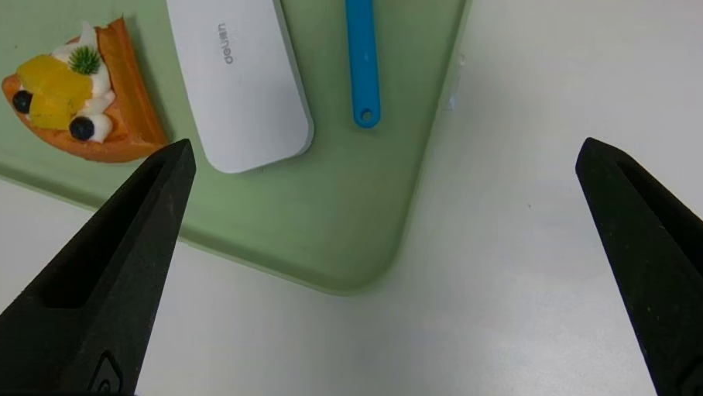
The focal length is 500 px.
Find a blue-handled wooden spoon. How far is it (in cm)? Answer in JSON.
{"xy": [360, 18], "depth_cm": 26.7}
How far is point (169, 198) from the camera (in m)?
0.105
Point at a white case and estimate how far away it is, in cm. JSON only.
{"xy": [237, 49], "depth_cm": 26.6}
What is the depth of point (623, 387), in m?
0.247
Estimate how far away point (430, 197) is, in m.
0.273
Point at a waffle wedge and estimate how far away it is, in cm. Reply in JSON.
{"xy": [77, 98], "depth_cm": 27.0}
